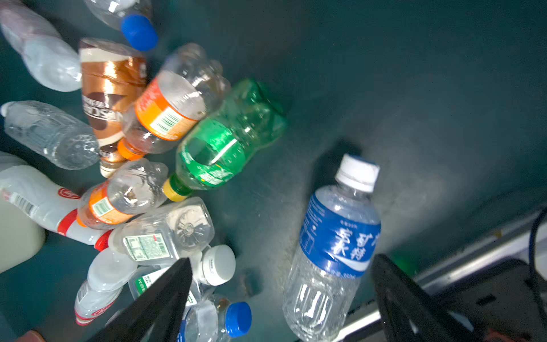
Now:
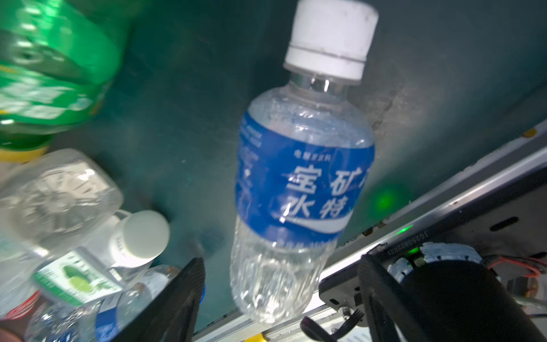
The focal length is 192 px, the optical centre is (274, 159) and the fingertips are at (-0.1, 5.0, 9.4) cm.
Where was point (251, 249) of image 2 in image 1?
[307, 274]
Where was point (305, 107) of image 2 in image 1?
[345, 200]
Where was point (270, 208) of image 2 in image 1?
[325, 248]
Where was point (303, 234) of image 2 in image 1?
[341, 266]
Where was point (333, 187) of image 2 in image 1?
[357, 242]
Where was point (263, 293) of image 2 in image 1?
[309, 311]
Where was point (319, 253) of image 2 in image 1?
[348, 286]
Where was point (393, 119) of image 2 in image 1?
[396, 210]
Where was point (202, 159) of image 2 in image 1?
[271, 216]
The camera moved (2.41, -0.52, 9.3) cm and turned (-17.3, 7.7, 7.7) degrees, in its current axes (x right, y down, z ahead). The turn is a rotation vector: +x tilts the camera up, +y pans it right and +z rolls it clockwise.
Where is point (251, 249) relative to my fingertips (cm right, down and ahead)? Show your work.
In image 1: (307, 274)
Lens distortion: small, but non-square pixels can throw off triangulation
Depth ≈ 9.7 cm
Right of the camera ≈ -1.2 cm
Down from the camera ≈ 4.3 cm
Offset = (right, down, depth) − fingertips = (-1.2, 4.3, 9.7) − (-0.1, 5.0, 9.4) = (-1.1, -0.7, 0.3) cm
If I closed now, would that point be between the fingertips? maybe
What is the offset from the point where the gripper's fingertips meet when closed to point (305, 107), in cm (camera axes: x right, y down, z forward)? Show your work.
In image 1: (345, 200)
Lens distortion: small, but non-square pixels can throw off triangulation
Depth ≈ 7.5 cm
Right of the camera = (x − centre x) × depth ÷ focal length = (305 − 274) × 7.5 ÷ 192 = 1.2 cm
Down from the camera = (y − centre y) × depth ÷ focal length = (107 − 159) × 7.5 ÷ 192 = -2.0 cm
Offset = (right, down, depth) − fingertips = (1.2, -2.0, 7.5) − (-0.1, 5.0, 9.4) = (1.3, -7.0, -1.9) cm
If I closed now, would that point be between the fingertips? no
